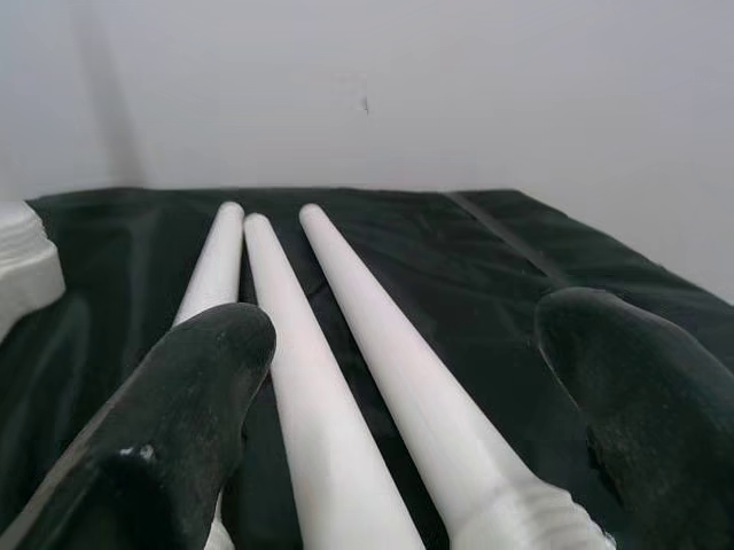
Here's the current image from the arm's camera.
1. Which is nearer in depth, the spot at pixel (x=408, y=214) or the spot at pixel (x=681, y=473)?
The spot at pixel (x=681, y=473).
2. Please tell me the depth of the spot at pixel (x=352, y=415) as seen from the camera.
About 197 mm.
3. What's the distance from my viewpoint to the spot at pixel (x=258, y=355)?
About 93 mm.
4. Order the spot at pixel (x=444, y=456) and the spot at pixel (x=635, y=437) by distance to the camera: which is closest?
The spot at pixel (x=635, y=437).
